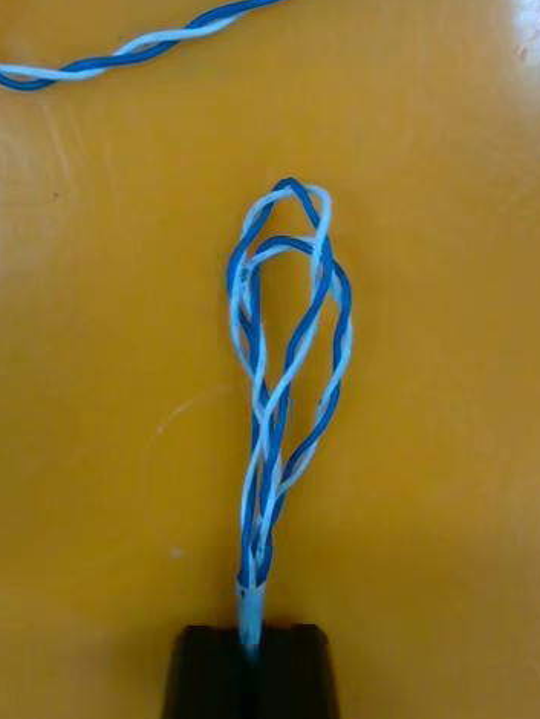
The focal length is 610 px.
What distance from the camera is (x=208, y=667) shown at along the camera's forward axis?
91 millimetres

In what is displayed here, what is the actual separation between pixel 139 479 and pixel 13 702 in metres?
0.049

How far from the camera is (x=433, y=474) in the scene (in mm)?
94

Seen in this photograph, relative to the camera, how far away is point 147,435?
3.58 inches

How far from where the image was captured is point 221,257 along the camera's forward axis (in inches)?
3.32

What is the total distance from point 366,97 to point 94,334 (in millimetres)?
50

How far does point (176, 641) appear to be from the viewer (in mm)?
96

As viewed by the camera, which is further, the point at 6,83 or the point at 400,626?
the point at 400,626

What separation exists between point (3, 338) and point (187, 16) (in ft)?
0.166

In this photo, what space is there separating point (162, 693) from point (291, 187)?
8.7 cm

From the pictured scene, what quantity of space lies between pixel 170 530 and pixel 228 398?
0.024m

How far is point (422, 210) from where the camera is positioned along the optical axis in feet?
0.275

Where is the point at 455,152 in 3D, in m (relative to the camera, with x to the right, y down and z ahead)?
(0.025, -0.028, 0.082)

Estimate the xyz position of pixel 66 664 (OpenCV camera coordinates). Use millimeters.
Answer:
(-34, 52, 101)

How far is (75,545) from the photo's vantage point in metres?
0.095

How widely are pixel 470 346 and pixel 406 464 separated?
0.067 feet

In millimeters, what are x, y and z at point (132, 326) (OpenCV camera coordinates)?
(-20, -5, 86)

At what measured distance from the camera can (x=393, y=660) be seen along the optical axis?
0.338 feet

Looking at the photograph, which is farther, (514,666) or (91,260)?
(514,666)

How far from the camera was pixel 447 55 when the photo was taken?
3.09 inches
